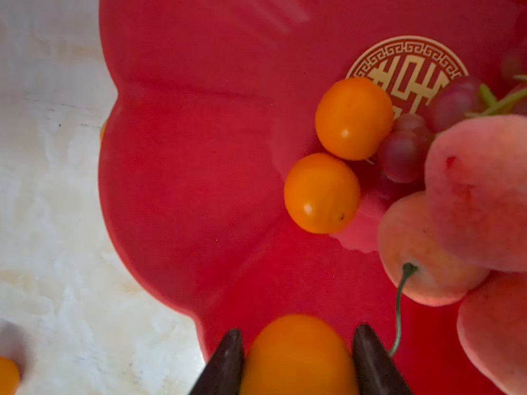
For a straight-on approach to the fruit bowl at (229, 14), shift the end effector 3.0 centimeters to the left and 7.8 centimeters up.
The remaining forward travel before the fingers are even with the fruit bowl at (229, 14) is 9.7 centimeters.
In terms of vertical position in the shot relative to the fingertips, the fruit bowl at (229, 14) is further up.
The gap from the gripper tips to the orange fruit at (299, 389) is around 1.8 centimeters.
